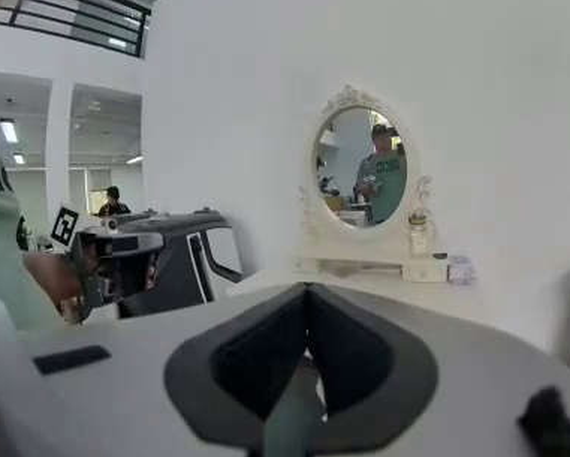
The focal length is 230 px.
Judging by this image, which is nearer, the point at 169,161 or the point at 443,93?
the point at 443,93

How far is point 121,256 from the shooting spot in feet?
0.981

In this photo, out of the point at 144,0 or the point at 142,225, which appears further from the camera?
the point at 144,0

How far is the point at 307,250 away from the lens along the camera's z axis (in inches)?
44.91

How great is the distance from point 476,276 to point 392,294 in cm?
32.5

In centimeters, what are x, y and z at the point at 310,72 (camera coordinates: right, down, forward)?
(11.7, -78.1, 95.5)

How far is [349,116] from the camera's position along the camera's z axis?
3.054 ft

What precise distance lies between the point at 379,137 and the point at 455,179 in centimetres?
37.4

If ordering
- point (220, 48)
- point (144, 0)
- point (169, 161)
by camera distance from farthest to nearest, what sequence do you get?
point (144, 0) > point (169, 161) > point (220, 48)

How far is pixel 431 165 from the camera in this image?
0.770 metres

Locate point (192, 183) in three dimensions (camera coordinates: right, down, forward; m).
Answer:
(-0.748, -0.336, 1.732)

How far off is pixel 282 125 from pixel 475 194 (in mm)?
983

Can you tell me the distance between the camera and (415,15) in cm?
60.3

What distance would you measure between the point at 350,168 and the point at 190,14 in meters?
2.098

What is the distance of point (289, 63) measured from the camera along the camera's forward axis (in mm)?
1006

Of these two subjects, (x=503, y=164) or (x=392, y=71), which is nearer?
(x=503, y=164)

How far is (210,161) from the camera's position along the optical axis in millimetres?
1544

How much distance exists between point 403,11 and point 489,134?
2.226 feet

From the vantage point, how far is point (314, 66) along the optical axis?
0.933 m

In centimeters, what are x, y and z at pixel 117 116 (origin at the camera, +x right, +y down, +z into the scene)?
(-246.2, -146.2, 260.8)

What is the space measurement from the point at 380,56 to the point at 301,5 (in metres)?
0.615

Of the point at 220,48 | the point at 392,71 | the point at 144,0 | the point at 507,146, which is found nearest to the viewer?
the point at 507,146

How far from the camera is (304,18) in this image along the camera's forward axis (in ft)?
2.911
